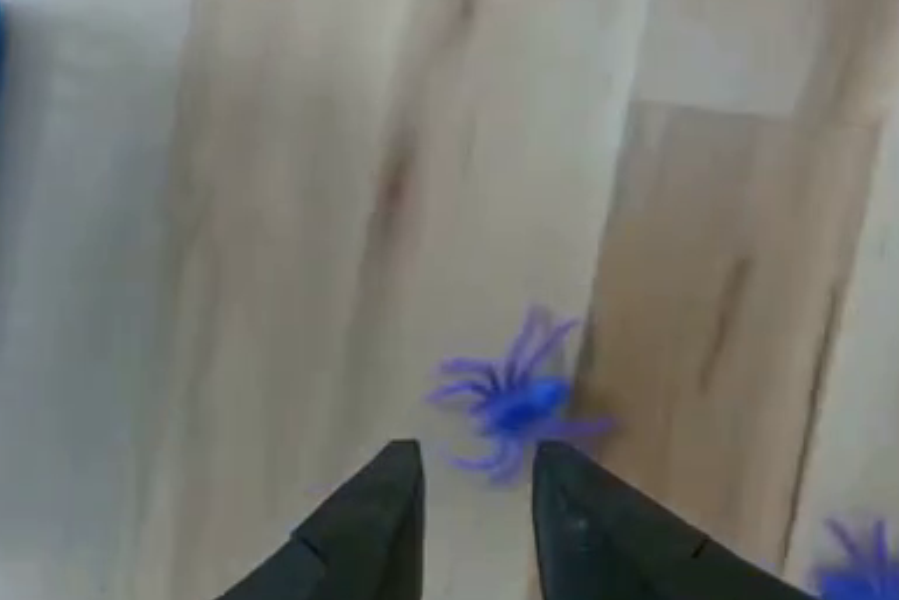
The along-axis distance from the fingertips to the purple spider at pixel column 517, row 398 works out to 3.5 cm.
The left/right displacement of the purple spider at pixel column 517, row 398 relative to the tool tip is 0.9 cm right.
